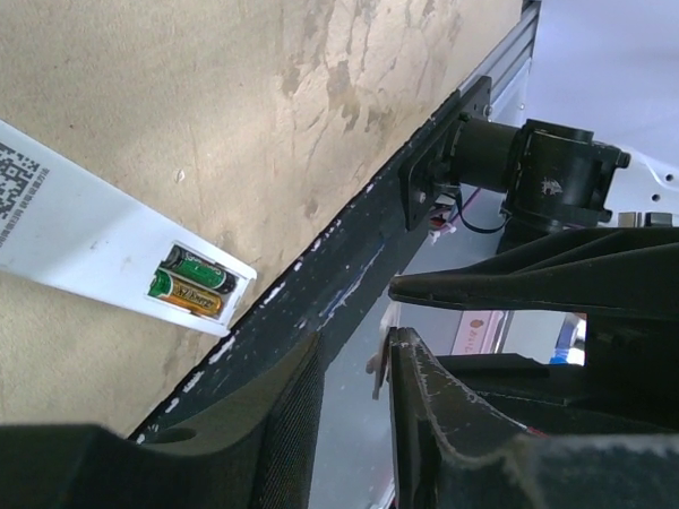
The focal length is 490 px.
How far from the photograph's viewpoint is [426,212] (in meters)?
0.447

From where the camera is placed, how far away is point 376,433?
1.816 ft

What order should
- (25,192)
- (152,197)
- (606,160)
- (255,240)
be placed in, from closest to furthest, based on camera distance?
1. (25,192)
2. (152,197)
3. (255,240)
4. (606,160)

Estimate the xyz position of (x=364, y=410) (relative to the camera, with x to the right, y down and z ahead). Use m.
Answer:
(0.027, 0.158, 0.493)

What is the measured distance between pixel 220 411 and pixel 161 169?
0.449ft

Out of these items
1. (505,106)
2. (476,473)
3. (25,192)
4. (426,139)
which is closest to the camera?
(476,473)

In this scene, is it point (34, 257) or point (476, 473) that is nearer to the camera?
point (476, 473)

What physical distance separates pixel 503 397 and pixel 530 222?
0.296 m

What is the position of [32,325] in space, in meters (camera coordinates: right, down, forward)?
(-0.103, 0.024, 0.174)

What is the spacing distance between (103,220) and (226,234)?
0.087m

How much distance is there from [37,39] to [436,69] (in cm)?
31.7

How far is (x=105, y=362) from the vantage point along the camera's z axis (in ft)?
0.677

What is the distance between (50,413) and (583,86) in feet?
2.273

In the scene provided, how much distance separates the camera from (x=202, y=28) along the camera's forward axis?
0.193 meters

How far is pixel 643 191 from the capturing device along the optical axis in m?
0.372

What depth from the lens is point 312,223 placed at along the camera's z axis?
31.0cm

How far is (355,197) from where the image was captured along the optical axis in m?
0.351

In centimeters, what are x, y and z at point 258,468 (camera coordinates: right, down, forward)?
(-1.0, 2.8, 6.5)

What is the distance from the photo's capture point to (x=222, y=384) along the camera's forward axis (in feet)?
0.904

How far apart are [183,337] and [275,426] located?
175mm

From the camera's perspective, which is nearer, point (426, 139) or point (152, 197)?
point (152, 197)

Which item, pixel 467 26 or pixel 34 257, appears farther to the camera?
pixel 467 26

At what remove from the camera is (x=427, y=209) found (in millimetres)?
447
